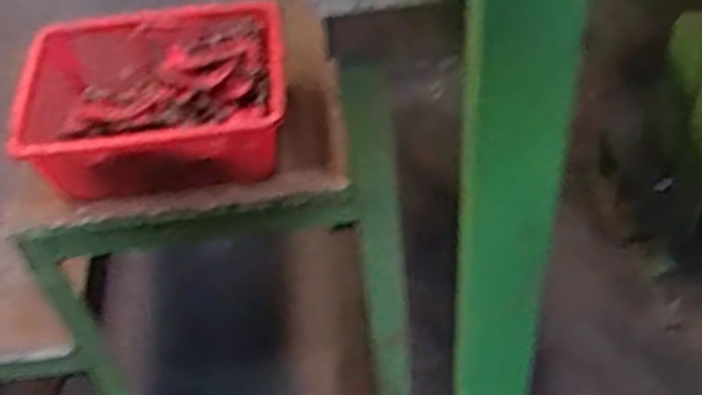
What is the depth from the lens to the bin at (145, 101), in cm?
98.1
